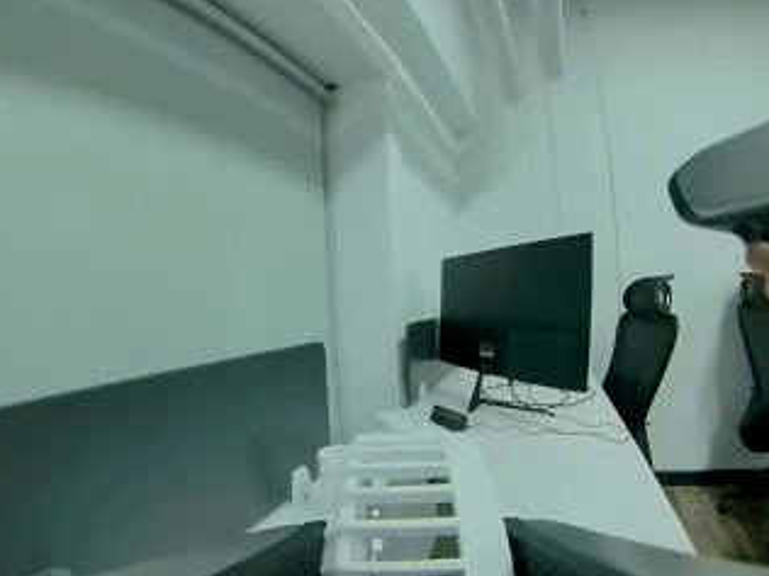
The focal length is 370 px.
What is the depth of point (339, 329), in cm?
111.7
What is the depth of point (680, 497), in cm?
162.4
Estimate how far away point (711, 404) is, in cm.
165.2
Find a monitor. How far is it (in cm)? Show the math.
Position in the image: (512, 307)
Endpoints: (512, 379), (519, 246)
Apparent size = √((519 − 512)² + (379 − 246)²) = 133 px
Real size ≈ 36.0 cm
Distance = focal length × real size ÷ apparent size = 370 × 36.0 ÷ 133 = 100.2 cm
